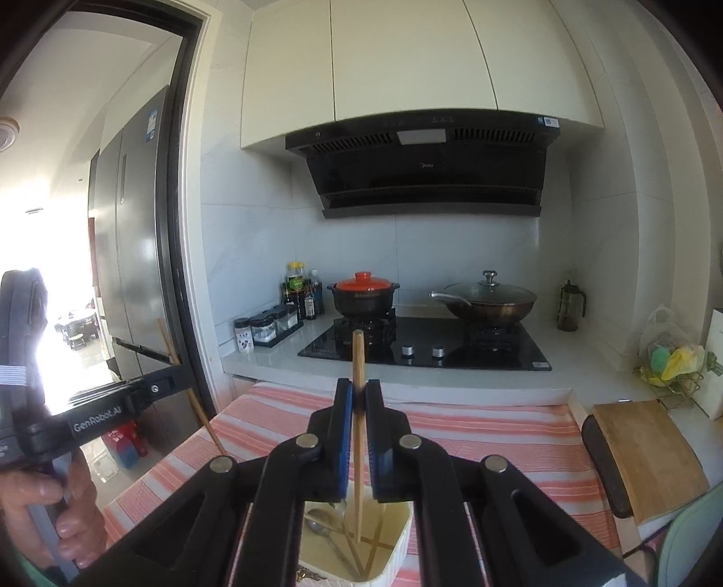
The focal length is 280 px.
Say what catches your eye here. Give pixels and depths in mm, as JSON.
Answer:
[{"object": "cream utensil holder", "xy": [398, 549], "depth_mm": 196}, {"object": "metal spoon", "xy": [316, 526], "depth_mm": 310}]

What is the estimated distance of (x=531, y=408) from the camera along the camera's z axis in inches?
21.61

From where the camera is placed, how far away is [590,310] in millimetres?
740

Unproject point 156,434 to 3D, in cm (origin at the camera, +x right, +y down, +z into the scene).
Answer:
(-115.8, 70.3, 117.6)

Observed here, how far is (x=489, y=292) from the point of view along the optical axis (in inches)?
30.11

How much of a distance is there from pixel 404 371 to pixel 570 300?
0.740 m

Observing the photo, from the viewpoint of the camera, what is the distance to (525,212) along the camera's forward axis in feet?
2.817

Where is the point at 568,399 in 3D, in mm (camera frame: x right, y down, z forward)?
(523, 217, 514)

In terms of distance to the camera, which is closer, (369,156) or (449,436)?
(449,436)

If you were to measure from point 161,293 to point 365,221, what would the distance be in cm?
86.0

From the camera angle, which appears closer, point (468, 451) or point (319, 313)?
point (468, 451)

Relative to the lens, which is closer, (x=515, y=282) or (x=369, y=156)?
(x=369, y=156)

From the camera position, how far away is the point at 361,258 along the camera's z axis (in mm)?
1200

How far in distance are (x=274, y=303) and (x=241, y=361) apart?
14.28 inches

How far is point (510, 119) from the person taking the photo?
0.565m

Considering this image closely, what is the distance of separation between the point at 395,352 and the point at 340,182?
2.174ft

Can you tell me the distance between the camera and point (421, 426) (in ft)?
1.839

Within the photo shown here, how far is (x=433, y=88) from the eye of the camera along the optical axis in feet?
1.948
